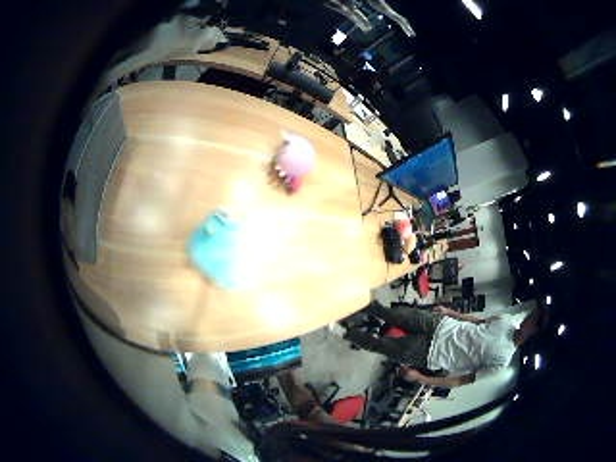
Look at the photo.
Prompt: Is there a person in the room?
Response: Yes, a person in a light shirt is in the room.

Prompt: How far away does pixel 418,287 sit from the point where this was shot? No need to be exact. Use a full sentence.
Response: The camera sees pixel 418,287 at a depth of 1678 mm.

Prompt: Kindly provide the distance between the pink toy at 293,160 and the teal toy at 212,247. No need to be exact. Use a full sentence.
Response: The distance from the pink toy at 293,160 to the teal toy at 212,247 is 260 mm.

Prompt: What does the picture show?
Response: A fisheye view of an office or lab with a pink object and a teal object on a light wooden table, and a person standing nearby.

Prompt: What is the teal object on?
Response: A light wooden table.

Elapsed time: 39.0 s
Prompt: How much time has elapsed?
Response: The elapsed time is 39.0 s.

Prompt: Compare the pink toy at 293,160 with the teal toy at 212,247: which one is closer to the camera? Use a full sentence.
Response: Depth-wise, of the pink toy at 293,160 and the teal toy at 212,247, the nearer is the teal toy.

